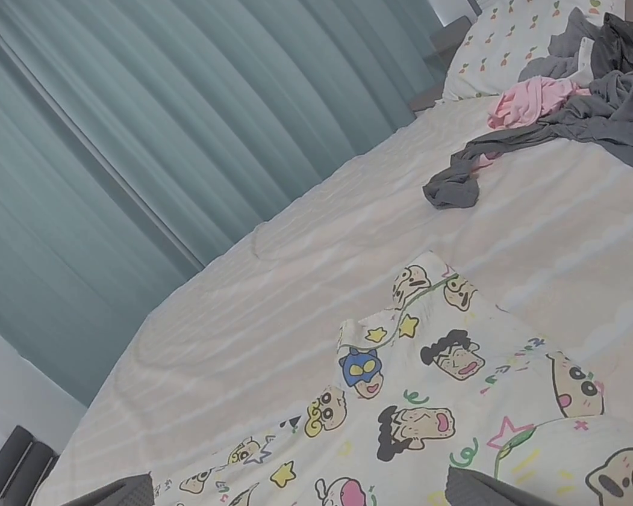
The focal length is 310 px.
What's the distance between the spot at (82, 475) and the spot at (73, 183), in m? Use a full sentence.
The segment joining the spot at (82, 475) and the spot at (73, 183) has a length of 1.487m.
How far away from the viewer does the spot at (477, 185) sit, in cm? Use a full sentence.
The spot at (477, 185) lies at roughly 43.9cm from the camera.
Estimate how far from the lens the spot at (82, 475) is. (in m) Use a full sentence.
From where the picture was taken, the spot at (82, 475) is about 0.448m away.
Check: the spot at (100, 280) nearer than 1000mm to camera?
No
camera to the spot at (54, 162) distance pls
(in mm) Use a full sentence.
In camera coordinates, the spot at (54, 162) has a depth of 1330mm.
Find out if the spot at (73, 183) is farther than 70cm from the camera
Yes
